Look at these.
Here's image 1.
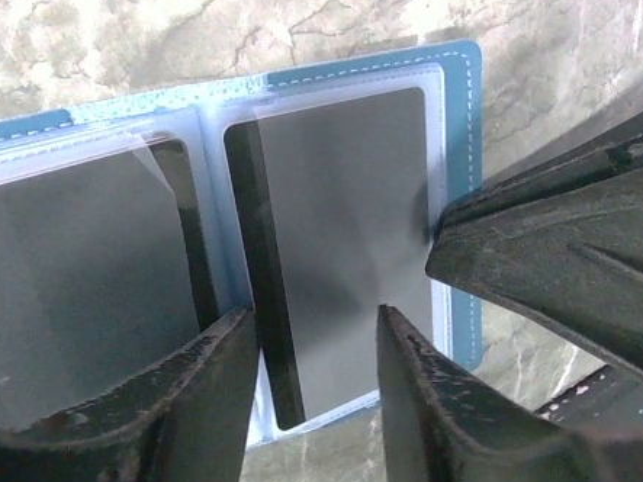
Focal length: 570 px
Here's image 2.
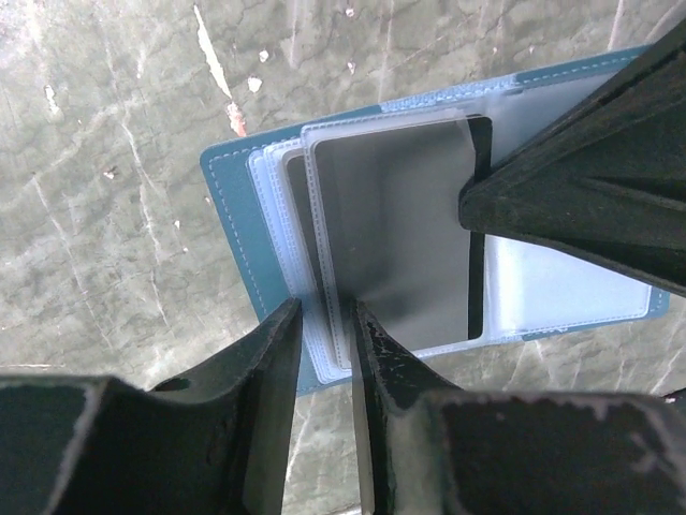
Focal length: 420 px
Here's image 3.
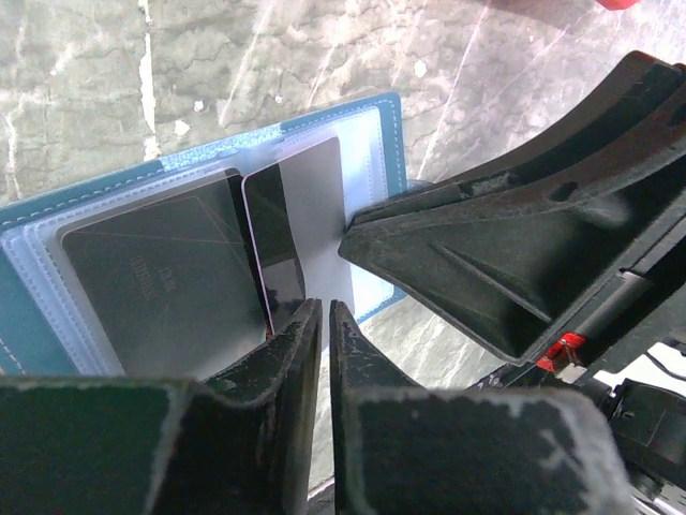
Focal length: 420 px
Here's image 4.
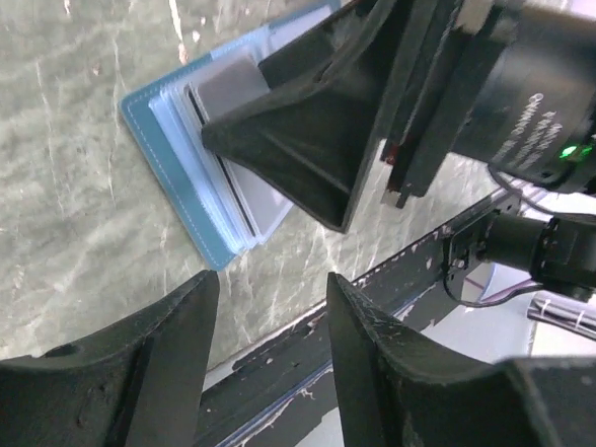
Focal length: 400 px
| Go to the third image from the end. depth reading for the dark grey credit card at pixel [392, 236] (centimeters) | 14.5 |
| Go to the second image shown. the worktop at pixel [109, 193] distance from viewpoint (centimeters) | 13.5 |
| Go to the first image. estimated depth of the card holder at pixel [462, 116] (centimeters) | 15.3 |
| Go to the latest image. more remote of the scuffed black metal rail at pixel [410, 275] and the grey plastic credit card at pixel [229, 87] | scuffed black metal rail |
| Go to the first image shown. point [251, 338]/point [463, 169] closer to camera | point [251, 338] |
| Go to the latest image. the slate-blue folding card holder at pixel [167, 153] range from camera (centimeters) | 19.2 |
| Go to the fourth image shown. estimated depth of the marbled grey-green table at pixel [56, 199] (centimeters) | 17.2 |
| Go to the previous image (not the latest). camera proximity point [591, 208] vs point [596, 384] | point [591, 208] |
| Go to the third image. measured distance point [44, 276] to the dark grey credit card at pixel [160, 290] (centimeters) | 3.0 |
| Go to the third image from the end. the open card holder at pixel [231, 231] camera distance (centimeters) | 14.4 |
